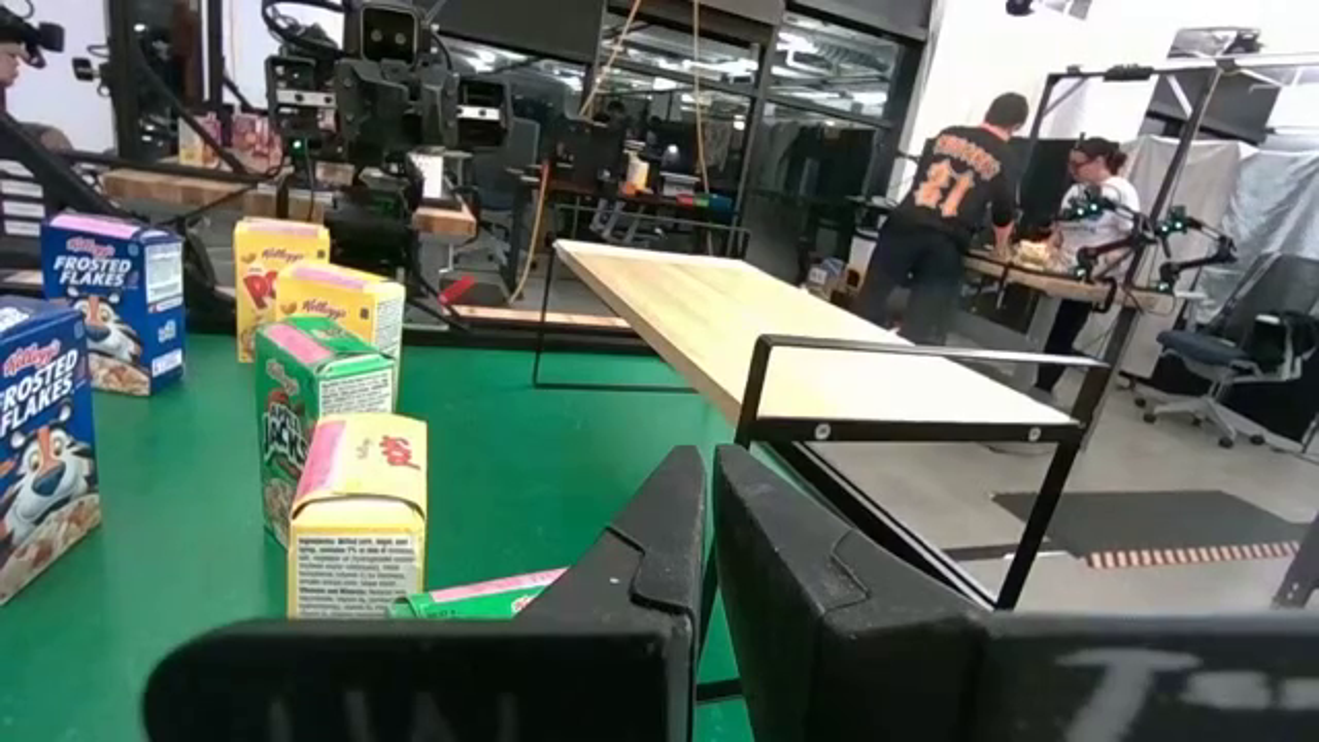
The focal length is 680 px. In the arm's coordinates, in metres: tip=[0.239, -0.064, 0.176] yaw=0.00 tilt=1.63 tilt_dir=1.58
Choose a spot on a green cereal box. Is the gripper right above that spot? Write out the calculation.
Green cereal box: at (322, 372)
Where the gripper would land: below the image
Gap right in the image: about -0.155 m
Gap up in the image: about 0.203 m
Image right, in the arm's axes = (cos(yaw), sin(yaw)) = (cos(0.00), sin(0.00)) = (1.000, 0.000)
Image up, in the arm's axes = (-sin(yaw), cos(yaw)) = (0.000, 1.000)
Move = gap right * image right + gap up * image up = -0.155 * (1.000, 0.000) + 0.203 * (0.000, 1.000) = (-0.155, 0.203) m
Target = tip + move = (0.239, -0.064) + (-0.155, 0.203) = (0.084, 0.139) m
Distance to move = sqrt((-0.155)^2 + 0.203^2) = 0.255 m
Lined up (within 0.02 m)? 0.255 >= 0.02, so no
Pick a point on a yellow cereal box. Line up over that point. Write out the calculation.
Yellow cereal box: at (345, 295)
Where the gripper would land: below the image
Gap right in the image: about -0.207 m
Gap up in the image: about 0.344 m
Image right, in the arm's axes = (cos(yaw), sin(yaw)) = (cos(0.00), sin(0.00)) = (1.000, 0.000)
Image up, in the arm's axes = (-sin(yaw), cos(yaw)) = (0.000, 1.000)
Move = gap right * image right + gap up * image up = -0.207 * (1.000, 0.000) + 0.344 * (0.000, 1.000) = (-0.207, 0.344) m
Target = tip + move = (0.239, -0.064) + (-0.207, 0.344) = (0.032, 0.280) m
Distance to move = sqrt((-0.207)^2 + 0.344^2) = 0.401 m
Lined up before the move (within 0.02 m)? 0.401 >= 0.02, so no
